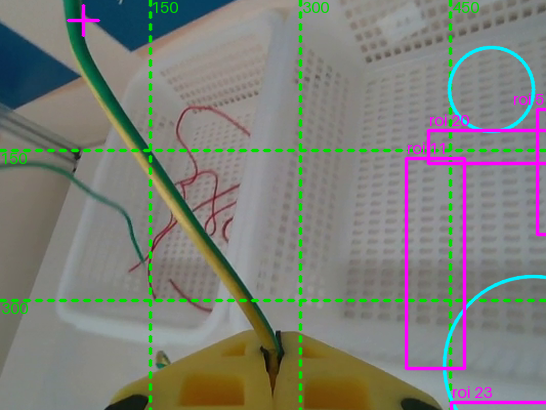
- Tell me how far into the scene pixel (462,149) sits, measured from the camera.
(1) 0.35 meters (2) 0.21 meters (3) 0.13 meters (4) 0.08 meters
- 1
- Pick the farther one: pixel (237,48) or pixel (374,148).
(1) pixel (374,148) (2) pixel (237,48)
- 2
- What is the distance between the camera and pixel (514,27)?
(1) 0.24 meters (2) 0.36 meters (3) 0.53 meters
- 2
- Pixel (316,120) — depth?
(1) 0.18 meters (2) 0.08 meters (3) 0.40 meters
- 3
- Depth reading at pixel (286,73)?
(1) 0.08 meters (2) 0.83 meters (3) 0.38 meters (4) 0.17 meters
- 3
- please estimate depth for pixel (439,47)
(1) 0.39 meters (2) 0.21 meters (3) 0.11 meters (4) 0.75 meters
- 1
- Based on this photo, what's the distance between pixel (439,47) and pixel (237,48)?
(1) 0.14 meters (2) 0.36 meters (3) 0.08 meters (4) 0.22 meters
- 4
